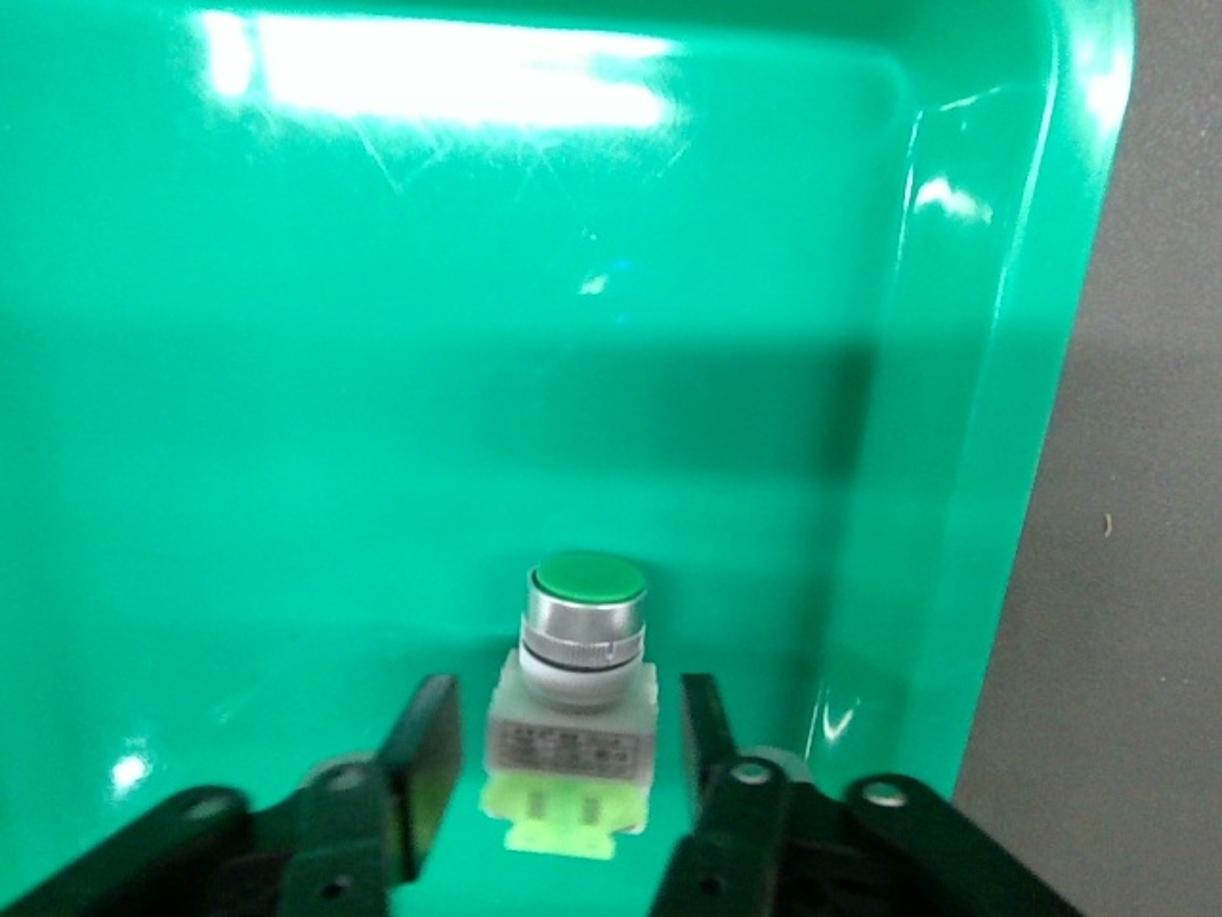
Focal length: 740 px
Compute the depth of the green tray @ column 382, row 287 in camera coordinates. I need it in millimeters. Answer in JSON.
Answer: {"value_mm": 158}
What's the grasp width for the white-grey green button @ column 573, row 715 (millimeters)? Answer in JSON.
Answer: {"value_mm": 36}
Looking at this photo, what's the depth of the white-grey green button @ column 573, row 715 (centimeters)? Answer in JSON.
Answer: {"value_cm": 15.4}
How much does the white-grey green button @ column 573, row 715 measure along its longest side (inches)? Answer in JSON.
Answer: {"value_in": 2.6}
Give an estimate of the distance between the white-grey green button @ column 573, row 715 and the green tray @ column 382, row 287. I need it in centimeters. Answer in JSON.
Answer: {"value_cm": 9.9}
